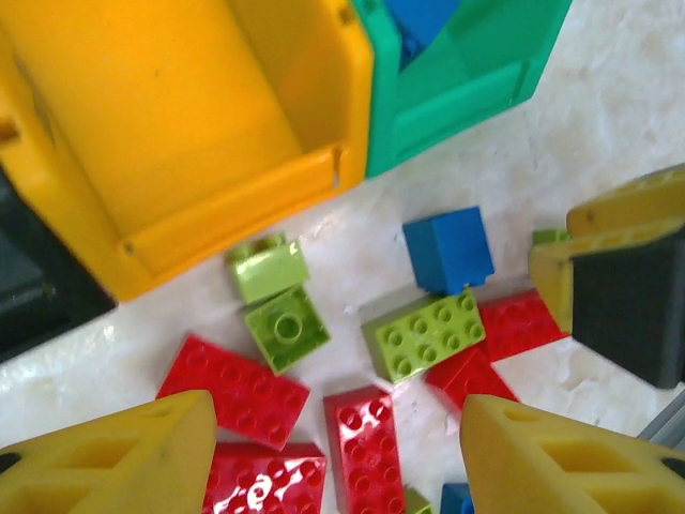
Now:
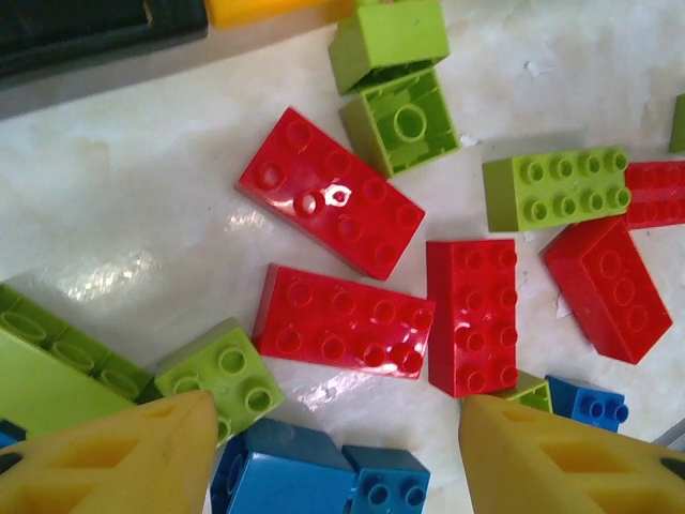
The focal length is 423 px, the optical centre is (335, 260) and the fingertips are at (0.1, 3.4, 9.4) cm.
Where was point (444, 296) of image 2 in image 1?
[337, 447]
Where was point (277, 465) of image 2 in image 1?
out of view
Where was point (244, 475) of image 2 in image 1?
out of view
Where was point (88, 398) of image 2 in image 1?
out of view
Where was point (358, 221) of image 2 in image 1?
[251, 416]
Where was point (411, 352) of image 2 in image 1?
[310, 505]
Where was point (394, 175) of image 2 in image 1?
[278, 371]
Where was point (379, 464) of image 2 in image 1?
out of view
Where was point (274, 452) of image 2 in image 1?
out of view
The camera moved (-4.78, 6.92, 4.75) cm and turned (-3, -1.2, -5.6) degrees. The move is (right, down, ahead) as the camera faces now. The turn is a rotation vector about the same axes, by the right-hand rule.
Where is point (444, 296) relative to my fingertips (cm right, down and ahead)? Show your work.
Same point in image 1: (337, 447)
Lens distortion: small
Without the rotation = (337, 447) rotated by (3, 1.2, 5.6) degrees = (329, 421)
Shift in y = 421 - 296 = 125 px
Pixels from centre = 421 - 260 = 161 px
Depth = (focal length · move down - pixels from centre · move ahead) / shift = (423 · 6.92 - 161 · 4.75) / 125 = (2927.16 - 764.75) / 125 = 2162.41 / 125 = 17.3 cm
Right of the camera = (x - centre x) · depth / focal length = (444 - 335) · 17.3 / 423 = 4.5 cm
Down from the camera = (y - centre y) · depth / focal length = (296 - 260) · 17.3 / 423 = 1.5 cm
From the fingertips = (right, down, depth) - fingertips = (4.5, 1.5, 17.3) - (0.1, 3.4, 9.4) = (4.4, -1.9, 7.9) cm
If I closed now, would that point be between the fingertips? no
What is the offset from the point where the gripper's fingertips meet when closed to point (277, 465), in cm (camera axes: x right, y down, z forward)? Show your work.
Same point in image 1: out of view, so can't triangulate
Depth ≈ 13.3 cm
Right of the camera = (x - centre x) · depth / focal length = (277 - 335) · 13.3 / 423 = -1.8 cm
Down from the camera = (y - centre y) · depth / focal length = (465 - 260) · 13.3 / 423 = 6.4 cm
From the fingertips = (right, down, depth) - fingertips = (-1.8, 6.4, 13.3) - (0.1, 3.4, 9.4) = (-1.9, 3.0, 3.9) cm
If I closed now, would that point be between the fingertips? no
